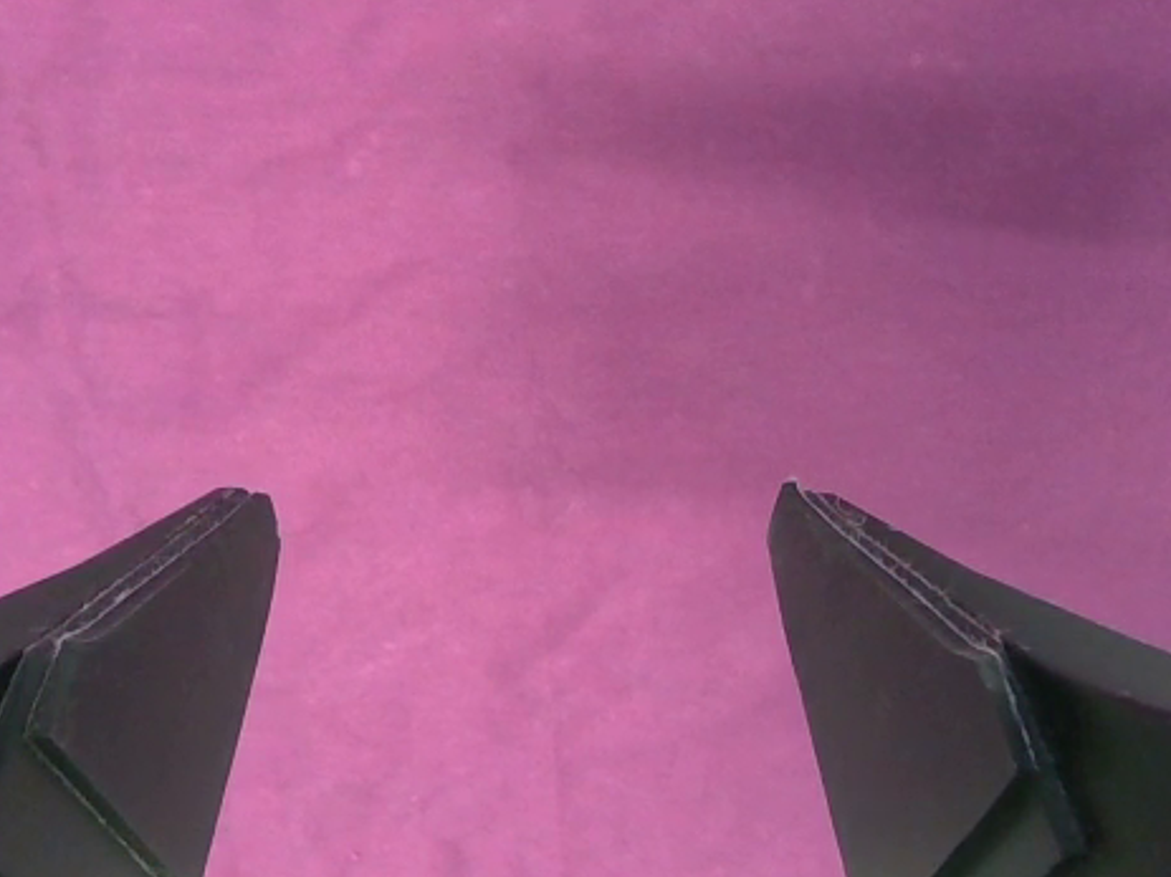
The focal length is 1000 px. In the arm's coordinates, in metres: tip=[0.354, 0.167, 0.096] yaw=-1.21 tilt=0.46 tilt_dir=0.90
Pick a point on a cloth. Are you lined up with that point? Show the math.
Cloth: at (509, 173)
Where the gripper would land: (601, 287)
Gap right in the image ≈ -0.021 m
Gap up in the image ≈ 0.025 m
Image right, in the arm's axes = (cos(yaw), sin(yaw)) = (cos(-1.21), sin(-1.21)) = (0.353, -0.936)
Image up, in the arm's axes = (-sin(yaw), cos(yaw)) = (0.936, 0.353)
Move = gap right * image right + gap up * image up = -0.021 * (0.353, -0.936) + 0.025 * (0.936, 0.353) = (0.016, 0.028) m
Goal = tip + move = (0.354, 0.167) + (0.016, 0.028) = (0.370, 0.195) m
Length of the move = sqrt(0.016^2 + 0.028^2) = 0.032 m
Lined up (within 0.02 m)? 0.032 >= 0.02, so no
